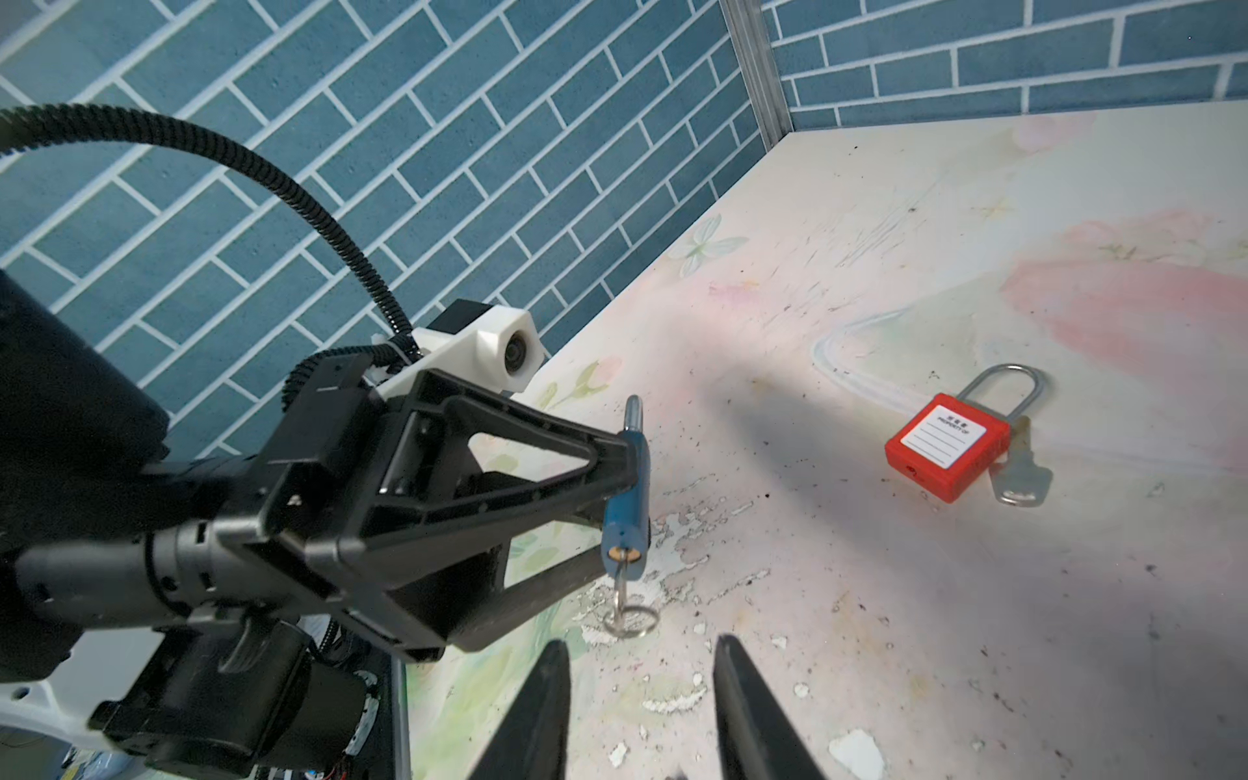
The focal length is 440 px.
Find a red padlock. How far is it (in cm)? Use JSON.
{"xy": [955, 437], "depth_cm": 23.7}
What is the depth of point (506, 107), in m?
0.503
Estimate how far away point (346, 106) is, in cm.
43.9
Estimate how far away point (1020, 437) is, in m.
0.239
